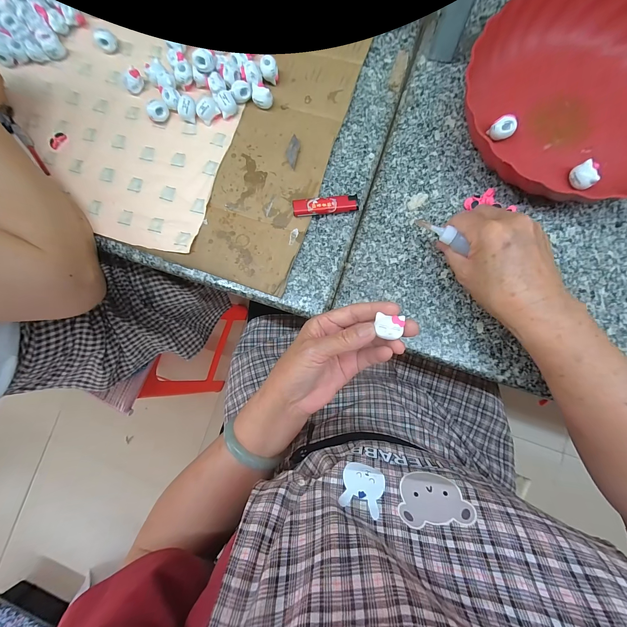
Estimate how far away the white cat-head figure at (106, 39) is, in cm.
35.5
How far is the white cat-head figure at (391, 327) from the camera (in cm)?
23.2
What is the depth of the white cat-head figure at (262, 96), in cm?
32.7
